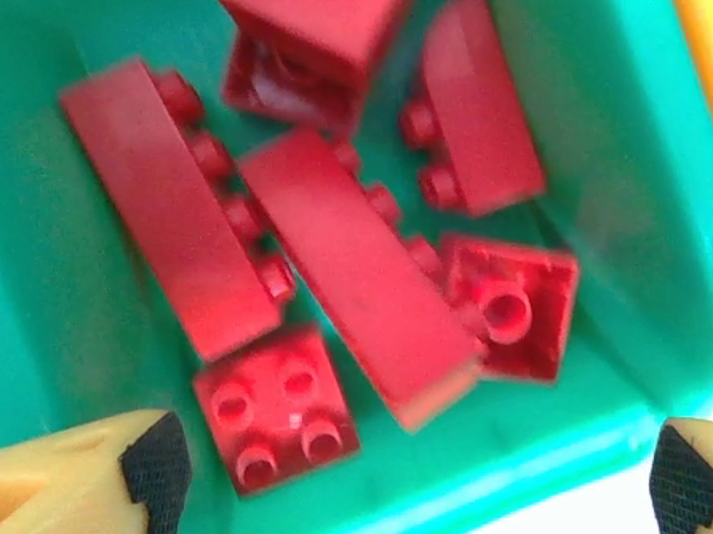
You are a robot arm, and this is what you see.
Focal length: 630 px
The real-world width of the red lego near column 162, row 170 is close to 21 millimetres.
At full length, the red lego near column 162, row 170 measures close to 65 millimetres.
